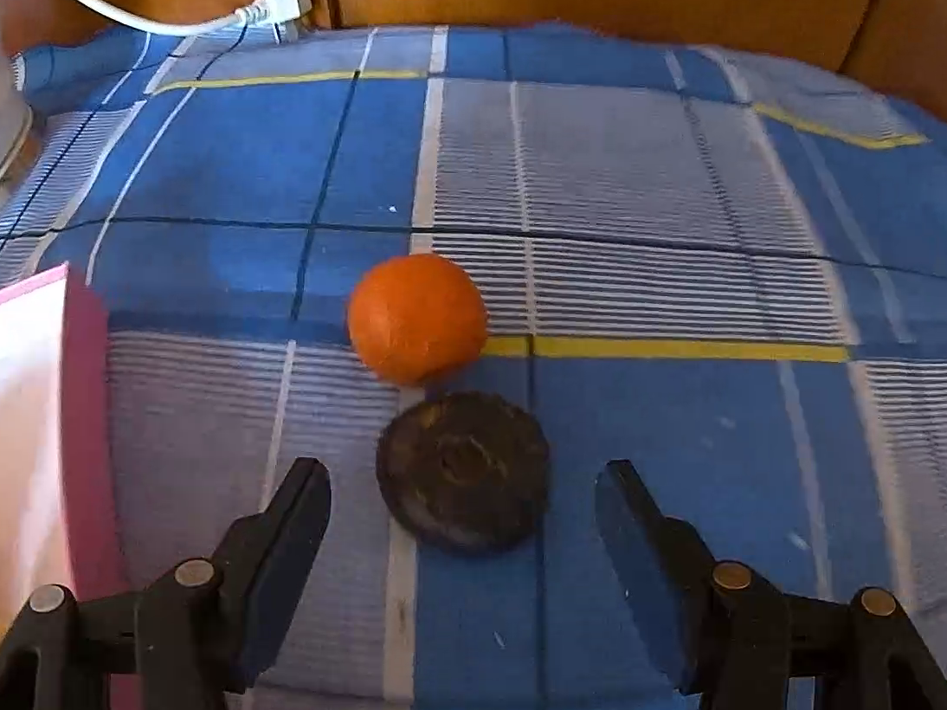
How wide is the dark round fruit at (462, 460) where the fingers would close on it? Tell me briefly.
Width-wise, the dark round fruit at (462, 460) comes in at 4.4cm.
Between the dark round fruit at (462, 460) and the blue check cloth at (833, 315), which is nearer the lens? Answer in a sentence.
Comparing how far the blue check cloth at (833, 315) and the dark round fruit at (462, 460) are from the camera, the nearer is the dark round fruit.
